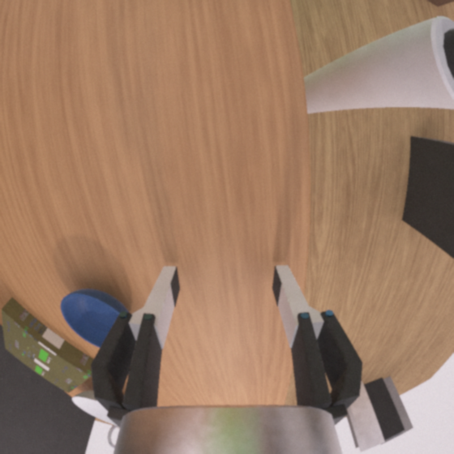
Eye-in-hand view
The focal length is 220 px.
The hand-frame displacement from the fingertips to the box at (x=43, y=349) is 26 centimeters left, 14 centimeters down and 1 centimeter back.
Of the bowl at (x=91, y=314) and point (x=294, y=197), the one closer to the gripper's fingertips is point (x=294, y=197).
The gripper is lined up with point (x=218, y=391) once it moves 1 centimeter left and 23 centimeters down.
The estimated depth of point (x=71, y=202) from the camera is 15 centimeters.
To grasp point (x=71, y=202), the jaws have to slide left.
